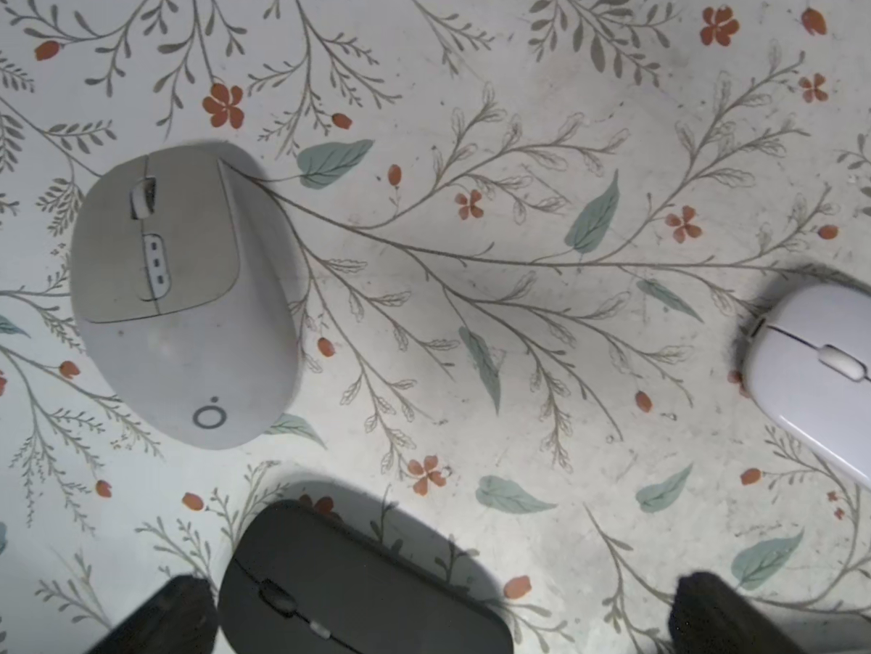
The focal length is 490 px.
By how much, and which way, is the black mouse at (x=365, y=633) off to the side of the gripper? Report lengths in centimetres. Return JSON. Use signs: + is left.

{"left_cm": 2.5}

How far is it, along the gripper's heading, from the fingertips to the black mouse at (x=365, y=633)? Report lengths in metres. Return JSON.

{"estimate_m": 0.044}

